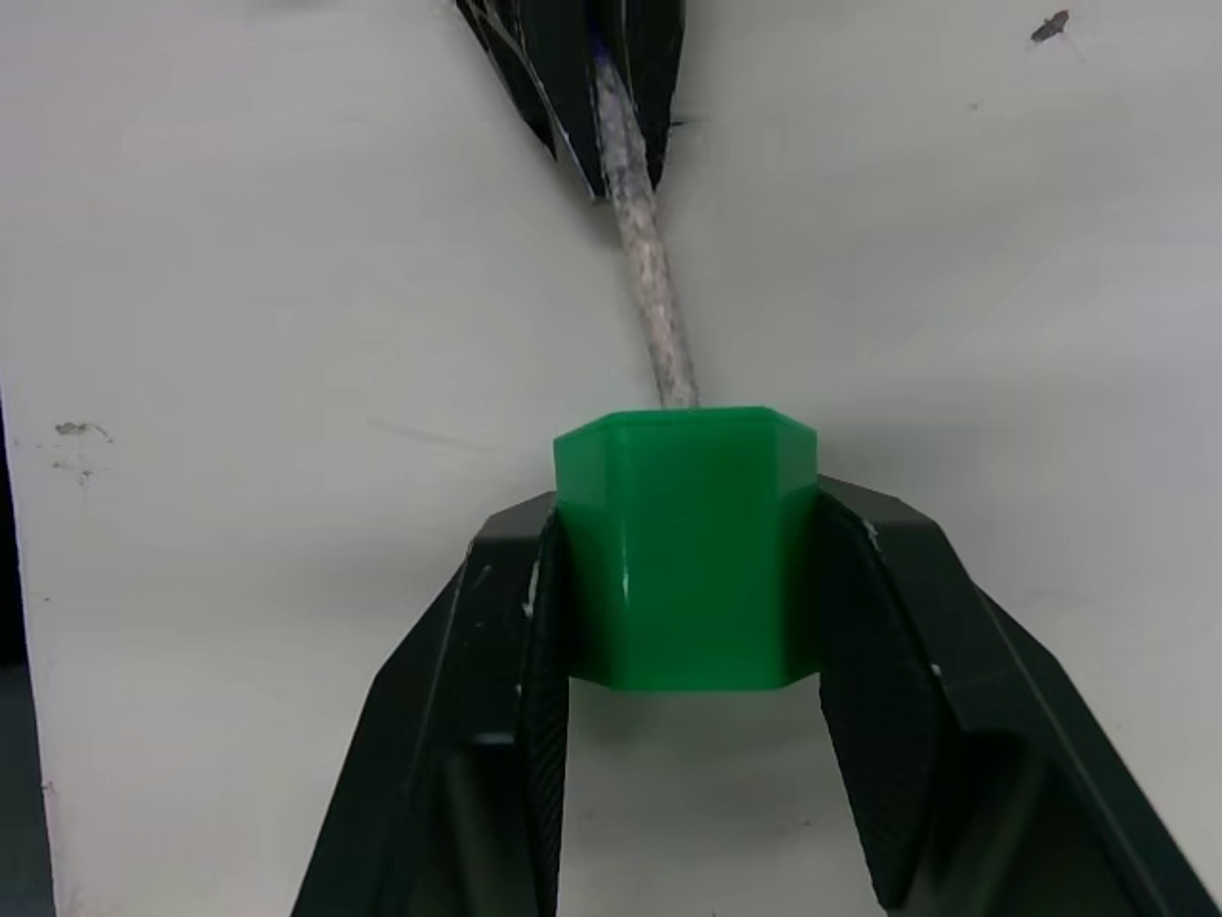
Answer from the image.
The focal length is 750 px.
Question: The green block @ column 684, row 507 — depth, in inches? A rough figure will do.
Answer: Approx. 3 inches

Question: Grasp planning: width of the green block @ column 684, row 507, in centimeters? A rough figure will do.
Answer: Approx. 3 centimeters

